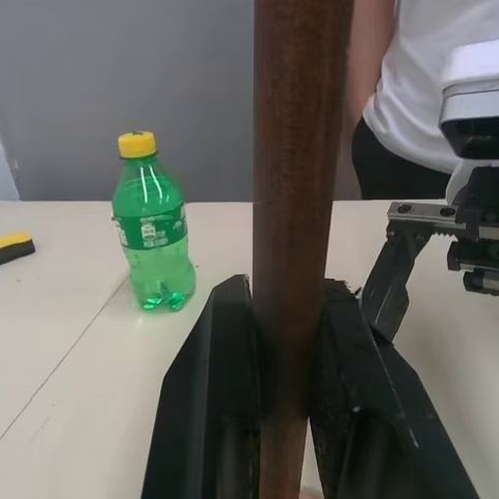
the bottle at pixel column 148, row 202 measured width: 56 millimeters
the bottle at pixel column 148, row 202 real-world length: 154 millimeters
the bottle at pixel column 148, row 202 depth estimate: 333 millimeters
